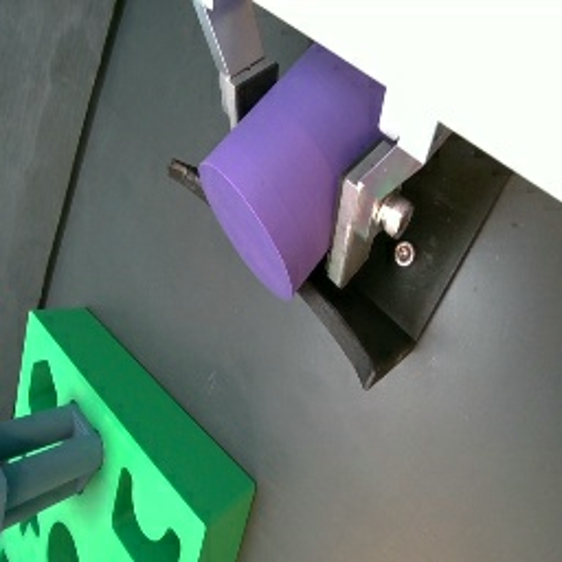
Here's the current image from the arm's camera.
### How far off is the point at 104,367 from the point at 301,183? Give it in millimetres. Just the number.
231

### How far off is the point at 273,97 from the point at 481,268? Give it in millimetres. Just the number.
115

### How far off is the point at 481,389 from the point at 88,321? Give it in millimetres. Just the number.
319

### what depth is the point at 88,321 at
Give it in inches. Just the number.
13

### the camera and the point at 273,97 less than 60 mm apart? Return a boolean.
false

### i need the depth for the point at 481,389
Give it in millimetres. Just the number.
160

